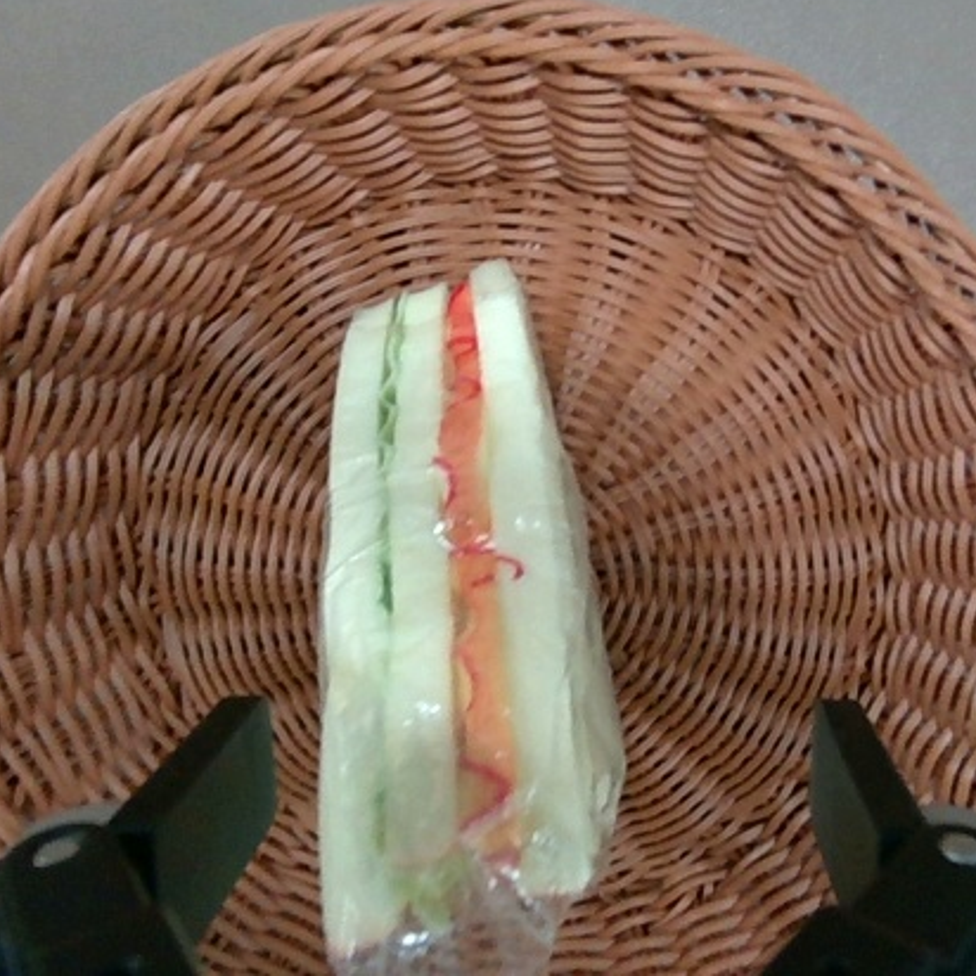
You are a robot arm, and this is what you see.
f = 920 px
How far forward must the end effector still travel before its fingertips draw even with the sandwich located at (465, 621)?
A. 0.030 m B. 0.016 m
B
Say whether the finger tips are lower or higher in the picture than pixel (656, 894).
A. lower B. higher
B
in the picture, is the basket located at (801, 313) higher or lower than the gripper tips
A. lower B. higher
B
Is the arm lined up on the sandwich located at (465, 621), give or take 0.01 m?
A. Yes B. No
B
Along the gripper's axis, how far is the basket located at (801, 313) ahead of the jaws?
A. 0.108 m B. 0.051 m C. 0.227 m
A
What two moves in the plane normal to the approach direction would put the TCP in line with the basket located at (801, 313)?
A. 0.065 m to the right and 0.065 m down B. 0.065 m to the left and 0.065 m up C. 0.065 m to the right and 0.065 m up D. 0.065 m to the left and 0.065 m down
C
